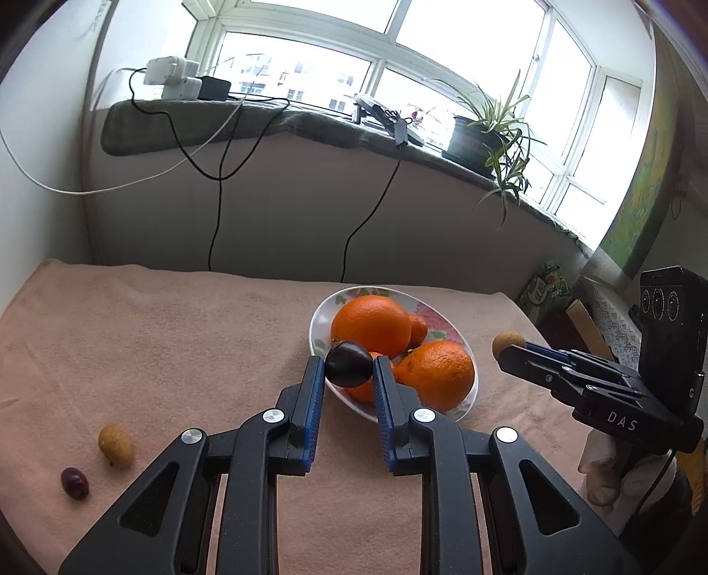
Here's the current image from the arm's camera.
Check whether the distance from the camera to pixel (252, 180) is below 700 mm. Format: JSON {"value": true}
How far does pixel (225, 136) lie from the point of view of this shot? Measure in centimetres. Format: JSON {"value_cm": 30.9}
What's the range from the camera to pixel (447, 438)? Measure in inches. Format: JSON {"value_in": 2.6}
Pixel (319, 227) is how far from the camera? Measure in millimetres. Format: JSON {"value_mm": 446}
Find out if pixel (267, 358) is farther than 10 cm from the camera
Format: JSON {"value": true}
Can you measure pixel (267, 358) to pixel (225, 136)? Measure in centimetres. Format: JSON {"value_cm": 30.9}
